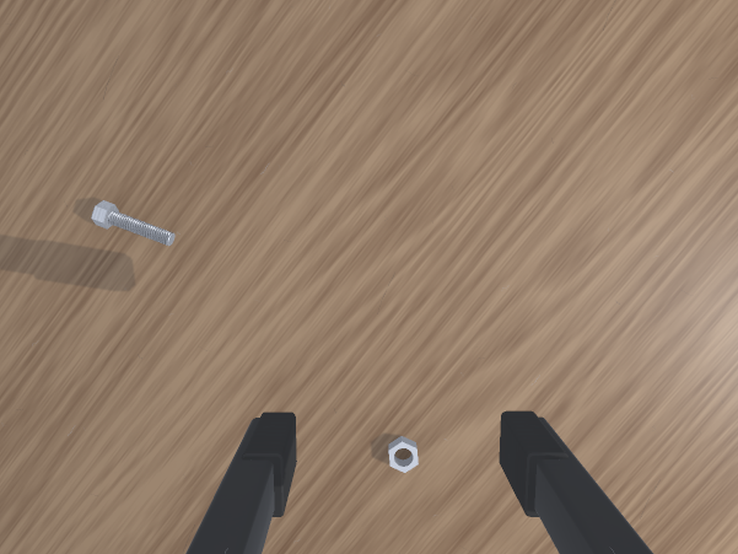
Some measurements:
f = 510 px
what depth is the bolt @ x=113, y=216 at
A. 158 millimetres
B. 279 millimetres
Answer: B.
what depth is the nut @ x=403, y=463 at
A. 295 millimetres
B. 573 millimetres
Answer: A.
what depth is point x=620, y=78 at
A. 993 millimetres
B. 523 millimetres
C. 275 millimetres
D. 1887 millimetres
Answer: C.
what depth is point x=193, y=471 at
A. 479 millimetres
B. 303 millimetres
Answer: B.
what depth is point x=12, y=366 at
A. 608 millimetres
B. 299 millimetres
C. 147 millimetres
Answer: B.
